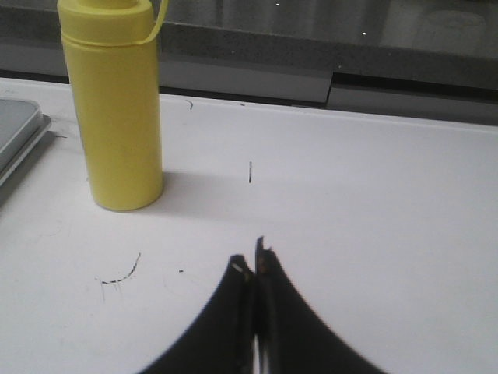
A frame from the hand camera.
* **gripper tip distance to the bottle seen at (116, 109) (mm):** 199
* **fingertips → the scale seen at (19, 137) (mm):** 324
